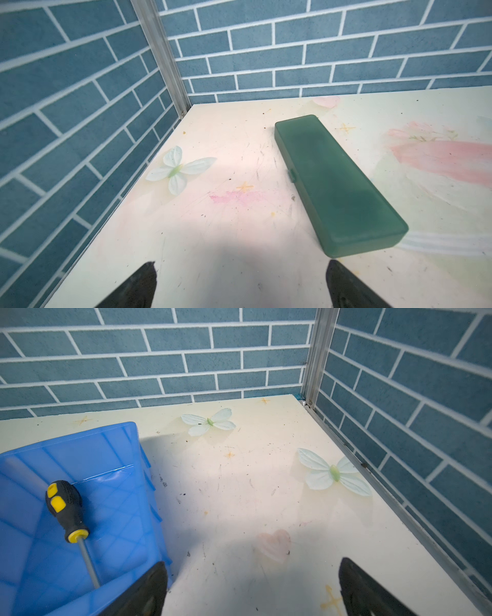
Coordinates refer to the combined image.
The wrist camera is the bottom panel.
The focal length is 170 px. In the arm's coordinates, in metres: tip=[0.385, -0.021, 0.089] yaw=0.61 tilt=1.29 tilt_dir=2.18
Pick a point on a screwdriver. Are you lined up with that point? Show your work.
Screwdriver: pixel (68, 511)
Where the gripper would land if lowered straight down: (248, 604)
Error right in the picture: about -0.187 m
Error up in the picture: about 0.071 m
Picture right, in the arm's axes = (cos(yaw), sin(yaw)) = (cos(0.61), sin(0.61)) = (0.820, 0.573)
Picture up, in the arm's axes = (-sin(yaw), cos(yaw)) = (-0.573, 0.820)
Move = error right * picture right + error up * picture up = -0.187 * (0.820, 0.573) + 0.071 * (-0.573, 0.820) = (-0.194, -0.049) m
New position = tip + move = (0.385, -0.021) + (-0.194, -0.049) = (0.191, -0.070) m
Length of the move = sqrt((-0.194)^2 + (-0.049)^2) = 0.200 m
Lined up (within 0.02 m)? 0.200 >= 0.02, so no
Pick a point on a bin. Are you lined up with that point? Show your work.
Bin: pixel (111, 457)
Where the gripper would land if lowered straight down: (248, 604)
Error right in the picture: about -0.180 m
Error up in the picture: about 0.144 m
Picture right, in the arm's axes = (cos(yaw), sin(yaw)) = (cos(0.61), sin(0.61)) = (0.820, 0.573)
Picture up, in the arm's axes = (-sin(yaw), cos(yaw)) = (-0.573, 0.820)
Move = error right * picture right + error up * picture up = -0.180 * (0.820, 0.573) + 0.144 * (-0.573, 0.820) = (-0.230, 0.015) m
New position = tip + move = (0.385, -0.021) + (-0.230, 0.015) = (0.155, -0.006) m
Length of the move = sqrt((-0.230)^2 + 0.015^2) = 0.230 m
Lined up (within 0.02 m)? 0.230 >= 0.02, so no
